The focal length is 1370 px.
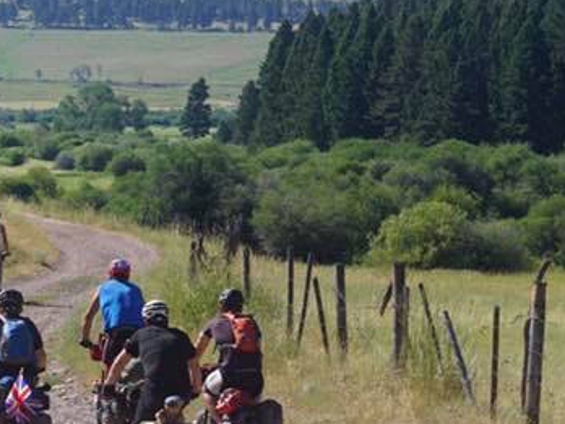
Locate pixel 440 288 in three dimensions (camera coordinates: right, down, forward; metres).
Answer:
(5.75, 2.78, 51.46)

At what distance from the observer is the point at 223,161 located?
241 feet

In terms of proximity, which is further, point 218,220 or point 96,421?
point 218,220

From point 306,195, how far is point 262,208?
3.36 meters

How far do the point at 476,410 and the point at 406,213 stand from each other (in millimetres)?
50134

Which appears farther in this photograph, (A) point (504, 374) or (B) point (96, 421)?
(A) point (504, 374)

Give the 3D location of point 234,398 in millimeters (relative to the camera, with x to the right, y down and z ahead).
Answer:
(-469, 1800, 13364)

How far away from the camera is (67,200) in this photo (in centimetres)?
6983

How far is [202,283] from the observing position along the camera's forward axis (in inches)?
961

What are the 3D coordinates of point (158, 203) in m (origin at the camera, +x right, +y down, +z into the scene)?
(-6.29, -0.40, 69.40)

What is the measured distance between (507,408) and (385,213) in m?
55.4

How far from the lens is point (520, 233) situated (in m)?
68.9

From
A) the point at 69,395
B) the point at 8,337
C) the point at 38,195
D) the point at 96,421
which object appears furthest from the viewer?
the point at 38,195

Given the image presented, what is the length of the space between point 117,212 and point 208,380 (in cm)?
6147

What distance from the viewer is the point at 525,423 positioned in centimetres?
1713

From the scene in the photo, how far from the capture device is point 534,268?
221ft

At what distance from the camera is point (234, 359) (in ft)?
43.9

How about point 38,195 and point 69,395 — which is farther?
point 38,195

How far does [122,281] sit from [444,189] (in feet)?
201

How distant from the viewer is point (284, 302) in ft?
97.5

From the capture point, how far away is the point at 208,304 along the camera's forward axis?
23305mm

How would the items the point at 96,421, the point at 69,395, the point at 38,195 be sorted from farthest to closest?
the point at 38,195 > the point at 69,395 > the point at 96,421

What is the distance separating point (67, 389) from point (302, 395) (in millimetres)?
3749
